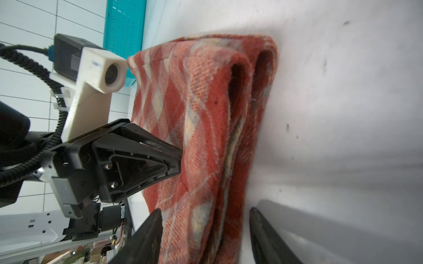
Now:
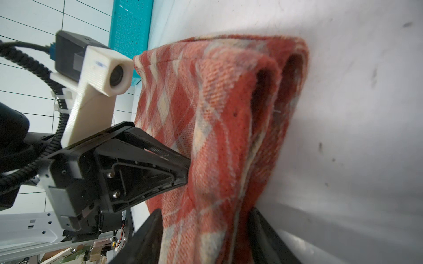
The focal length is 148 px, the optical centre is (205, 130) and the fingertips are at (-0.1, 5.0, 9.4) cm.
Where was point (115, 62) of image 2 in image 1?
[109, 61]
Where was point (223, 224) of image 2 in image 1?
[210, 195]
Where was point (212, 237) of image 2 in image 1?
[201, 208]
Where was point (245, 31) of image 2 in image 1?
[228, 31]
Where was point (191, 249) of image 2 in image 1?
[184, 225]
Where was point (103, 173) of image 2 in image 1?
[101, 164]
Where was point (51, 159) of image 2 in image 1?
[53, 151]
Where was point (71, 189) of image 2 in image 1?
[73, 179]
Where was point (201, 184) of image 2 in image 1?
[192, 167]
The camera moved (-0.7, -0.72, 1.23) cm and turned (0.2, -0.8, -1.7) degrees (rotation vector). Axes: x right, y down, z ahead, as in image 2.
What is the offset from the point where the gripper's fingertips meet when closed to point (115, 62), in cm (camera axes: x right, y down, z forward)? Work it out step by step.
In image 1: (109, 61)
Lens distortion: small
Corrected for the turn = (109, 61) rotated by (-0.2, 0.8, 1.7) degrees = (114, 59)
Disparity in y = 59 - 62 = -3 px, too small to triangulate
Depth ≈ 11.6 cm
Right of the camera ≈ -7.1 cm
Down from the camera ≈ -5.0 cm
From the fingertips = (right, down, depth) - fingertips = (-7.1, -5.0, 11.6) - (-0.1, 5.0, 9.4) = (-7.0, -10.0, 2.2) cm
Would the fingertips close on that exact spot? no
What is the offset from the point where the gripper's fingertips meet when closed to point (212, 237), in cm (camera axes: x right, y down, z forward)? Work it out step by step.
In image 1: (201, 208)
Lens distortion: small
Corrected for the turn = (201, 208) rotated by (-0.2, 0.8, 1.7) degrees = (201, 209)
Disparity in y = 209 - 237 = -28 px
Pixels from centre = 209 - 130 = 79 px
Depth = (focal length × move down - pixels from centre × move ahead) / disparity = (148 × (-0.72) - 79 × 1.23) / (-28) = (-106.56 - 97.17) / (-28) = -203.73 / (-28) = 7.3 cm
Right of the camera ≈ 0.3 cm
Down from the camera ≈ 5.0 cm
From the fingertips = (right, down, depth) - fingertips = (0.3, 5.0, 7.3) - (-0.1, 5.0, 9.4) = (0.4, 0.0, -2.1) cm
Would the fingertips close on that exact spot? maybe
